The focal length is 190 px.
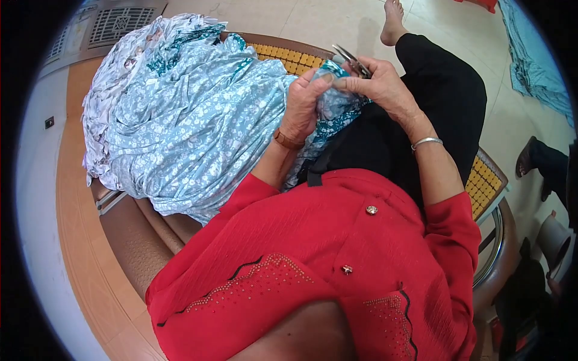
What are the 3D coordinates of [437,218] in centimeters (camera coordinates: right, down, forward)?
(20.0, 4.7, 20.9)

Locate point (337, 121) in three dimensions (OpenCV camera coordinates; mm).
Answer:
(68, -116, 313)

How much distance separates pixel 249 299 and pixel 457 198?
0.271 metres

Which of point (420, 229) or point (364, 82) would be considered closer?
point (364, 82)

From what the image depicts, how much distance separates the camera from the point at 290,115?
24.6cm

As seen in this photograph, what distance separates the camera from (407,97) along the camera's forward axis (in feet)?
0.598

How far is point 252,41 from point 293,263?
58.1 centimetres

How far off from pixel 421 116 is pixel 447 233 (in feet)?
0.531

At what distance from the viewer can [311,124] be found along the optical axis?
0.894 feet

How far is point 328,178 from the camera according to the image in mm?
299

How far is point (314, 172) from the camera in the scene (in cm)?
31.8

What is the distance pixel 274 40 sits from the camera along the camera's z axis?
394 mm

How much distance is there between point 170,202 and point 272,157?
236 millimetres

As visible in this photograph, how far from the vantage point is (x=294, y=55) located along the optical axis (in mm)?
386

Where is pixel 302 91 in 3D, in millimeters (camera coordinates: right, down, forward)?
(4, -127, 225)

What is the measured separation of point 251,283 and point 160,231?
540mm

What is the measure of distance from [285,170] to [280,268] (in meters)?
0.202

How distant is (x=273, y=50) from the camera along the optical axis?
0.402m

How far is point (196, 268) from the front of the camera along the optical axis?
12.9 centimetres
